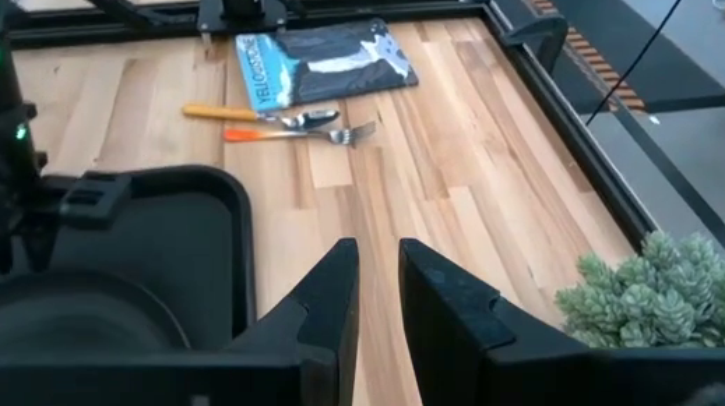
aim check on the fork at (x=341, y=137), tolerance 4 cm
Nope

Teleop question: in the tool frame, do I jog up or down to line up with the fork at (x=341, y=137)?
Down

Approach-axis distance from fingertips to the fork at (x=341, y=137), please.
Roughly 41 cm

